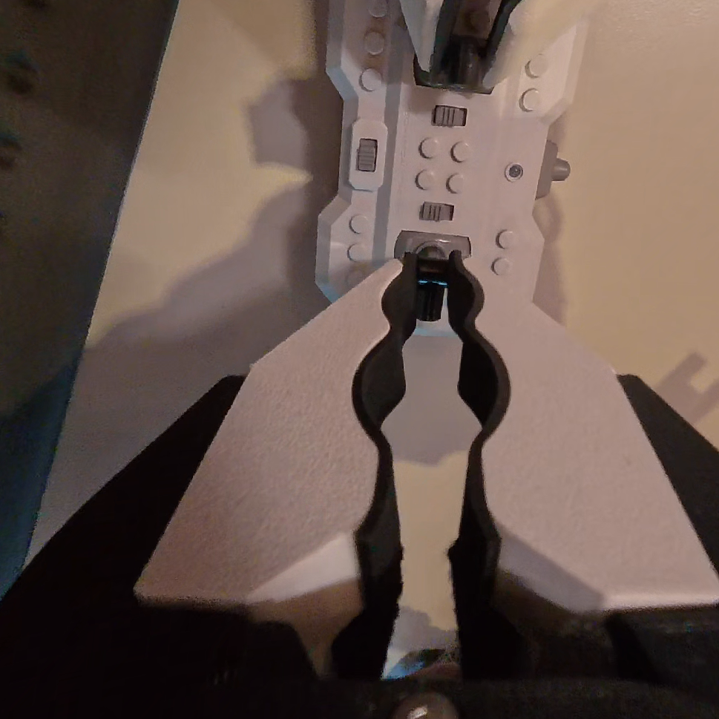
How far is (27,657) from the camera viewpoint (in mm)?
65

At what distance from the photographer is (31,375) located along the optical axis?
211 millimetres

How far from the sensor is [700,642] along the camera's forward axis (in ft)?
0.190

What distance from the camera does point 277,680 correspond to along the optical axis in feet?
0.195

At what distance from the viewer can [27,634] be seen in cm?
6.7

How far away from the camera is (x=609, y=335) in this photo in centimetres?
20.6

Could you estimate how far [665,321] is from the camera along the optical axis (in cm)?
20.2

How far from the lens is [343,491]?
0.253ft
